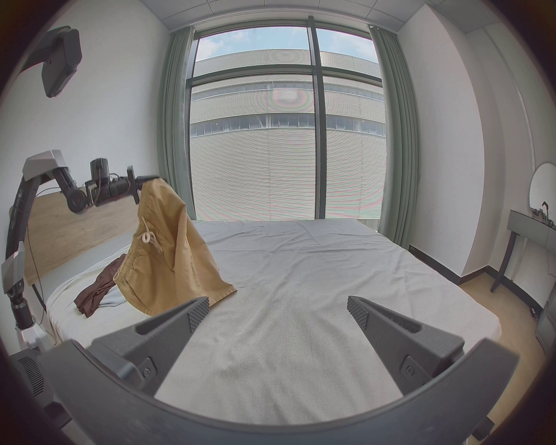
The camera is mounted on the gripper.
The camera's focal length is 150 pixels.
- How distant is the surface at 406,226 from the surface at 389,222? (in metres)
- About 0.236 m
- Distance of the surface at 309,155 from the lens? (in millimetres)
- About 1480 mm
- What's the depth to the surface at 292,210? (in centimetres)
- About 162.5 cm
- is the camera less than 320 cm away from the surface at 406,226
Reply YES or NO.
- YES
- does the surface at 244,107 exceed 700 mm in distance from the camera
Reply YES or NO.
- YES
